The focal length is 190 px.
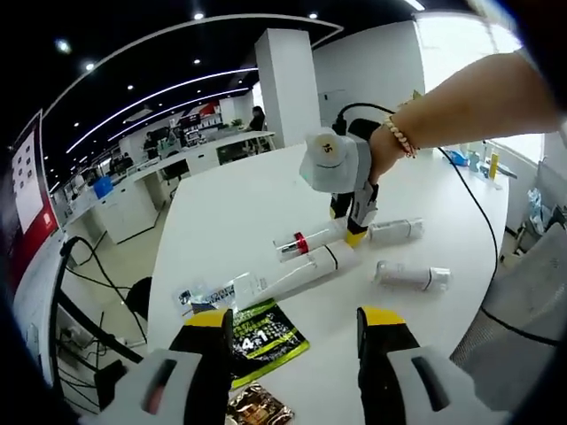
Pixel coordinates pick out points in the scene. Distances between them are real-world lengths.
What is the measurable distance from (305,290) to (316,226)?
11.1 centimetres

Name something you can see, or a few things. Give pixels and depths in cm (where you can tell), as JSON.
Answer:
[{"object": "green-and-black leaflet", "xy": [257, 341], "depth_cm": 19.6}, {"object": "shiny bronze sachet", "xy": [260, 409]}, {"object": "white table", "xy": [221, 230], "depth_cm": 42.0}, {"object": "clear plastic packet", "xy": [205, 295]}]

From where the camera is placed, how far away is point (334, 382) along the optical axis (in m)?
0.144

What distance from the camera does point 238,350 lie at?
18.6 cm

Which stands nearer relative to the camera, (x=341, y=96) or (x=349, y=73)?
(x=349, y=73)

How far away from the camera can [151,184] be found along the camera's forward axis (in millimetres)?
2367

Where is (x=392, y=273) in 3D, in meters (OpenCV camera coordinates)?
(0.137, 0.067, 0.224)

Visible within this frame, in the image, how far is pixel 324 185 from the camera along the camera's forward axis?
7.95 inches

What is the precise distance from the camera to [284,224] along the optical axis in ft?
1.329

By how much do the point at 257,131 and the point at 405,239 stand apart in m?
3.258

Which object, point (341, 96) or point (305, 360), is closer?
point (305, 360)

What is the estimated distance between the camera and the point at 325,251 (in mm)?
280

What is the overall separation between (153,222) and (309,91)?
3.012 metres

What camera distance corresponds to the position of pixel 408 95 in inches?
64.12

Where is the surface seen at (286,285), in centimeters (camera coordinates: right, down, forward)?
(-0.8, 9.0, 26.4)

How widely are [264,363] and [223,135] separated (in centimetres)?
387.8

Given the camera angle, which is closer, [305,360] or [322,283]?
[305,360]

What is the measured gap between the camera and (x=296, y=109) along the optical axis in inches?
95.28
